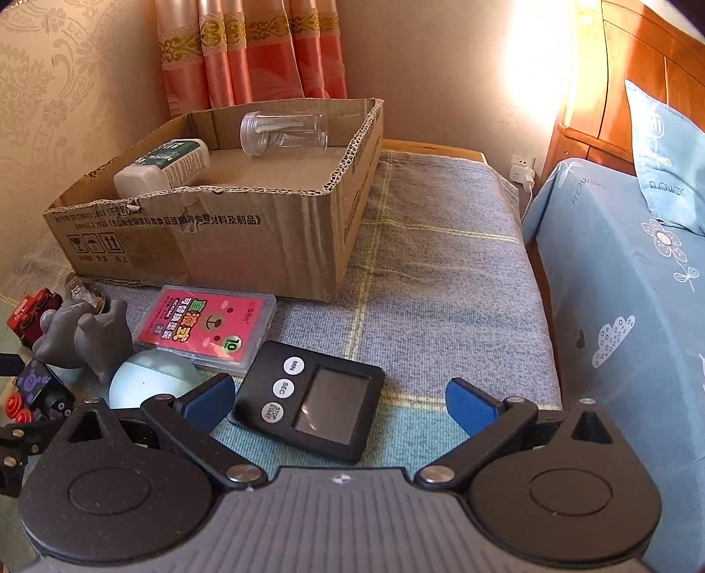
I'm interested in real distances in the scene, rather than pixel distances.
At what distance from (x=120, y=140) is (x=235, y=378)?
52.4 cm

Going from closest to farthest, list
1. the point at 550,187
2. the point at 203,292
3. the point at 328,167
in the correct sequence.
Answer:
1. the point at 203,292
2. the point at 328,167
3. the point at 550,187

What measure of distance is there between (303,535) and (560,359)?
77.3 cm

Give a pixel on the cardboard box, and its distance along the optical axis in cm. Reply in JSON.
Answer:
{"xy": [265, 229], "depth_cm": 16.4}

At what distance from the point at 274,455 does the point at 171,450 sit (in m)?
0.084

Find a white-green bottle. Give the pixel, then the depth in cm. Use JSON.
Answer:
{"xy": [163, 170], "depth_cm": 24.3}

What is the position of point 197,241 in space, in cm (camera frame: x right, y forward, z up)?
(-8.4, 17.7, 3.6)

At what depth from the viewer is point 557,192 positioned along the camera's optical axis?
737mm

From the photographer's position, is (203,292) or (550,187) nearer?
(203,292)

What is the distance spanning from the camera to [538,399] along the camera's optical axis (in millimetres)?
153

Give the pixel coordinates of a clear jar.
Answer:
(282, 130)

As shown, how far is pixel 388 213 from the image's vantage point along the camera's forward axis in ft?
0.902

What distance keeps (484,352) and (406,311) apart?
55mm

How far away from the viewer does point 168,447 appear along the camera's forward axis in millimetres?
69

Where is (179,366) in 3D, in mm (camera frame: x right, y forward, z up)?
(-85, 157, -34)

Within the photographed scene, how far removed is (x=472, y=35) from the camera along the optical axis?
2.243 ft

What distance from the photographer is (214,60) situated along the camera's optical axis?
16.30 inches

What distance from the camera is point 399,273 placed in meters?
0.223

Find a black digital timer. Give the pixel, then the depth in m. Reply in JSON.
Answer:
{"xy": [311, 406], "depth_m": 0.147}

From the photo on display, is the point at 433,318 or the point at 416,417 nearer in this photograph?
the point at 416,417

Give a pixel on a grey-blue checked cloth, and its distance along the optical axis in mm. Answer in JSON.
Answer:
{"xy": [441, 287], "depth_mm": 214}

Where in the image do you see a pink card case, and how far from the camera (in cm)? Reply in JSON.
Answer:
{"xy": [207, 326], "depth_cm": 18.4}

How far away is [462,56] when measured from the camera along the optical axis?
2.434 ft
